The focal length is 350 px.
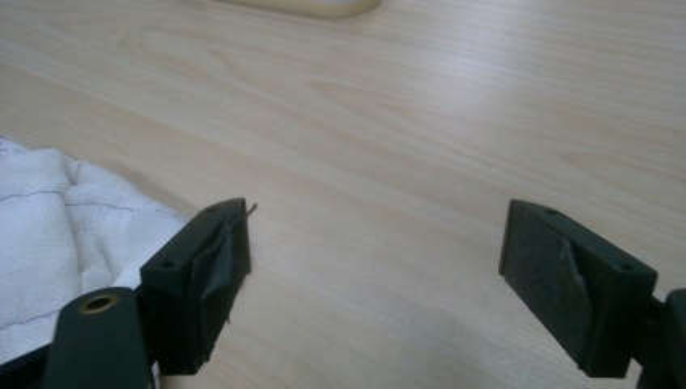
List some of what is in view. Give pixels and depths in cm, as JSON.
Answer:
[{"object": "cloth", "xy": [57, 243], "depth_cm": 12.9}]

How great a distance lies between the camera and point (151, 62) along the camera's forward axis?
247 millimetres

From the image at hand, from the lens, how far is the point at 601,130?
180 millimetres

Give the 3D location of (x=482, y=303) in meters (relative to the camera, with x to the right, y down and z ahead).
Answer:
(0.055, 0.043, 0.137)

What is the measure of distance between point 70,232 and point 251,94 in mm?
124

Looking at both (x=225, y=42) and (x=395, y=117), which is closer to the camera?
(x=395, y=117)

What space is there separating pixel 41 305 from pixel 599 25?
320 mm

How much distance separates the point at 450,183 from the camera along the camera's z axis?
0.557 ft

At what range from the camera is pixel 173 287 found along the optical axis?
0.062 m

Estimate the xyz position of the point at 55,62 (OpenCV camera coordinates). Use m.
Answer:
(-0.211, -0.097, 0.258)

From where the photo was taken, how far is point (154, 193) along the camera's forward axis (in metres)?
0.182

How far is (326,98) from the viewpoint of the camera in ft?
0.693

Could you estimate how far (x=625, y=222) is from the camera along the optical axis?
150mm

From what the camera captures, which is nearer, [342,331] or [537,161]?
[342,331]

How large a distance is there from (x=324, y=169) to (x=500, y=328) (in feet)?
0.347

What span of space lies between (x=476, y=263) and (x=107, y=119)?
22.7 cm

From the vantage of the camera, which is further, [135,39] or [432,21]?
[135,39]

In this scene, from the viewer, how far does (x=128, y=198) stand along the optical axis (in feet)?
0.498
